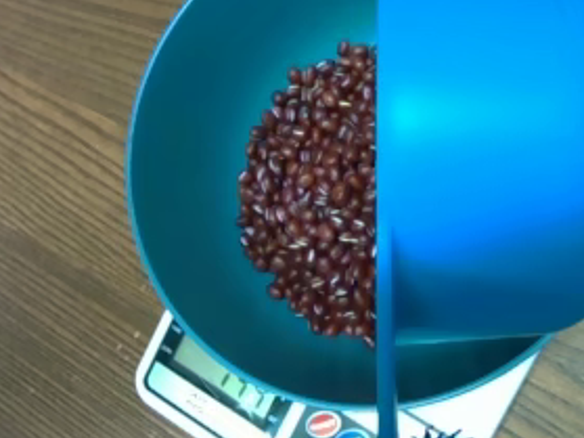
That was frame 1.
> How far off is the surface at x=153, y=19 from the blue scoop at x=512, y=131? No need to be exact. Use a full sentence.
From the blue scoop at x=512, y=131 to the surface at x=153, y=19 it is 13 inches.
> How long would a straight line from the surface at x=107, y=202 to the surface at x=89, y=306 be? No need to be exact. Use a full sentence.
The surface at x=89, y=306 lies at a distance from the surface at x=107, y=202 of about 2 inches.
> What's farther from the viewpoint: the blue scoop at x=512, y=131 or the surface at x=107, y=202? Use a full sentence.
Comparing the blue scoop at x=512, y=131 with the surface at x=107, y=202, the object at greater depth is the surface at x=107, y=202.
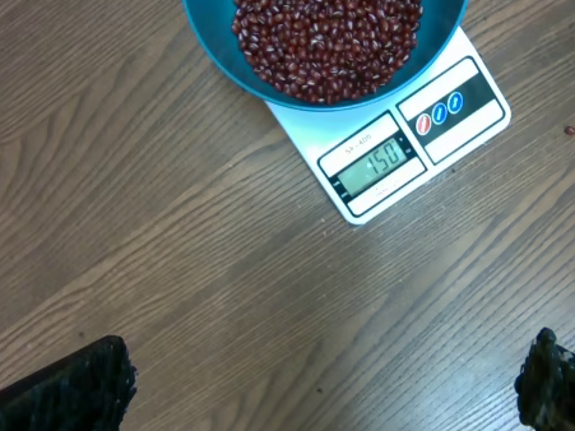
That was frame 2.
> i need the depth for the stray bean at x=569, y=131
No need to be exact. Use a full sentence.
The stray bean at x=569, y=131 has a depth from the camera of 12 inches.
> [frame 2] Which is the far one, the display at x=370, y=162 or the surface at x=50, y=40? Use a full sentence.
Depth comparison of the display at x=370, y=162 and the surface at x=50, y=40: the farther is the surface at x=50, y=40.
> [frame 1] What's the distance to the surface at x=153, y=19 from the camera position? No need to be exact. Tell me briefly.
The surface at x=153, y=19 sits 15 inches from the camera.
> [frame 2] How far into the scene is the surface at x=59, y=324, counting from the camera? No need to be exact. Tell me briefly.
The surface at x=59, y=324 sits 15 inches from the camera.
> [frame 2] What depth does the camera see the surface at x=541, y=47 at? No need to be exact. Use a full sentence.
The estimated depth of the surface at x=541, y=47 from the camera is 12 inches.
